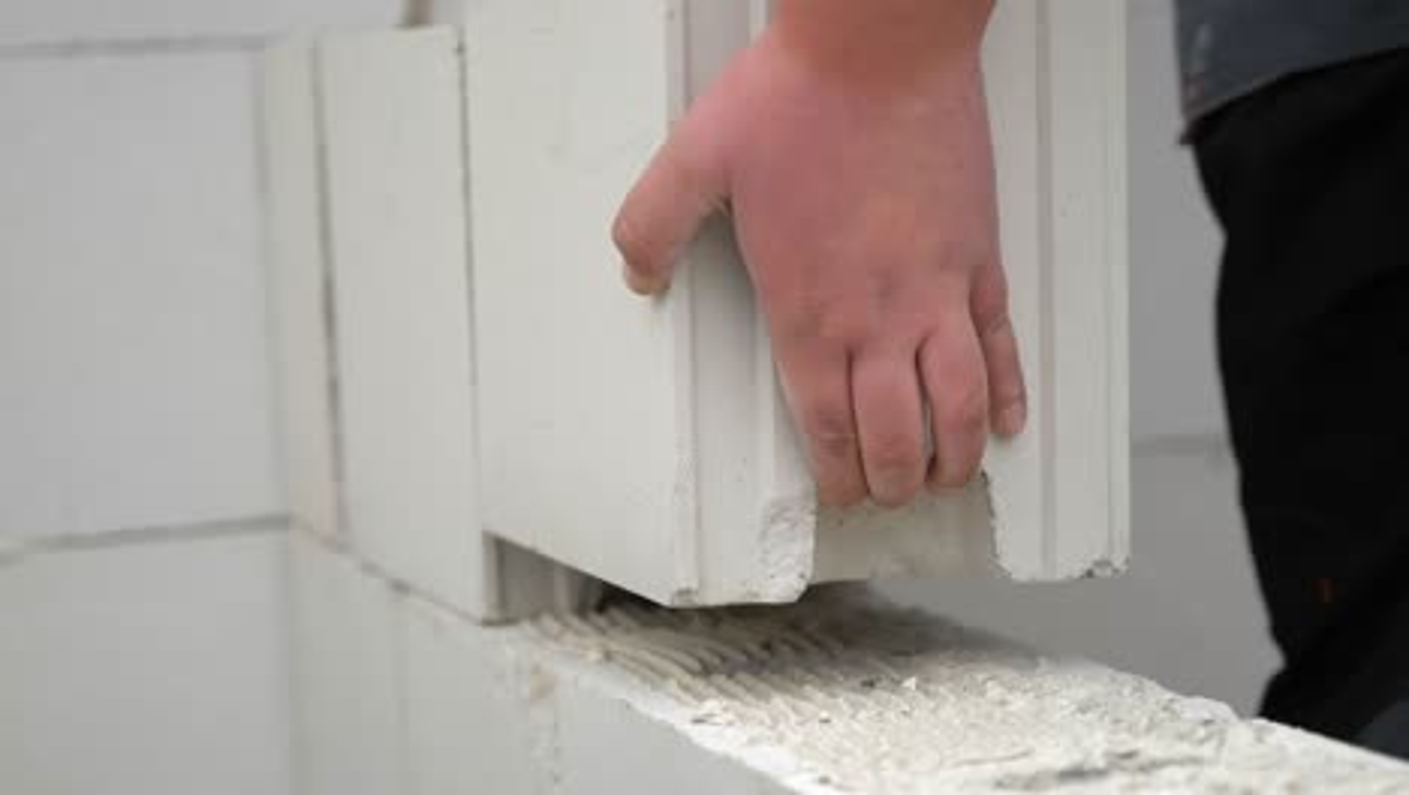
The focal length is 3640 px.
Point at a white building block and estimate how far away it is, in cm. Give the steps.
Position in the image: (386, 320)
Edges: (338, 43), (435, 597)
Size in the image = √((435 - 338)² + (597 - 43)²) = 562 px
True size ≈ 25.5 cm
Depth = focal length × true size / size in the image = 3640 × 25.5 / 562 = 165.2 cm
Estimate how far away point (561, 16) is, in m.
1.43
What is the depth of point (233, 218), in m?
1.80
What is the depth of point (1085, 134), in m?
1.39
